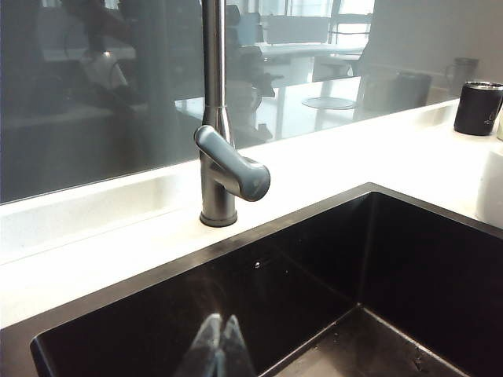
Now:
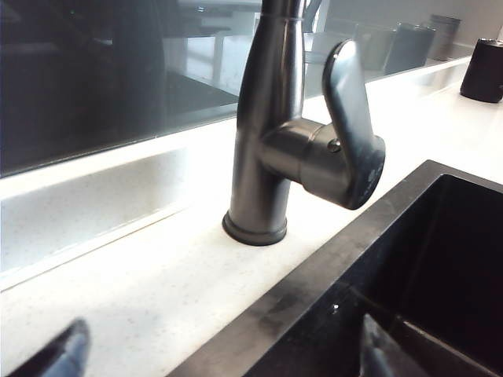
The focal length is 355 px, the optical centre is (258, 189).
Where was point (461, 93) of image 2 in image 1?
[454, 128]
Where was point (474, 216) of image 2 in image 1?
[395, 221]
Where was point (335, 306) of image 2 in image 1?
[255, 262]
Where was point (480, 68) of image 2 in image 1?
[467, 108]
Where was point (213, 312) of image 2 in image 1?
[177, 254]
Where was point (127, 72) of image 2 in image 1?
[147, 132]
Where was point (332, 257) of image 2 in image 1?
[255, 233]
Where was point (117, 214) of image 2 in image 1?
[140, 208]
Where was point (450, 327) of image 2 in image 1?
[393, 311]
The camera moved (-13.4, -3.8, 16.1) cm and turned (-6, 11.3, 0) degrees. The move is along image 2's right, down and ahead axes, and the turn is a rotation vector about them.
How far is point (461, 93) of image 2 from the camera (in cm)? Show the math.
Match in image 1: (454, 128)
Lens distortion: small
Corrected for the turn = (454, 128) rotated by (6, -11.3, 0) degrees = (374, 96)
Disparity in x = 374 - 461 = -87 px
Pixels from centre = 374 - 258 = 116 px
Depth = (focal length * move right - pixels from centre * move ahead) / disparity = (355 * (-13.4) - 116 * 16.1) / (-87) = (-4757 - 1867.6) / (-87) = -6624.6 / (-87) = 76.1 cm
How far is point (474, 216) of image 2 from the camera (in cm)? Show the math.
Match in image 1: (395, 221)
Lens distortion: small
Corrected for the turn = (395, 221) rotated by (6, -11.3, 0) degrees = (319, 183)
Disparity in x = 319 - 474 = -155 px
Pixels from centre = 319 - 258 = 61 px
Depth = (focal length * move right - pixels from centre * move ahead) / disparity = (355 * (-13.4) - 61 * 16.1) / (-155) = (-4757 - 982.1) / (-155) = -5739.1 / (-155) = 37.0 cm
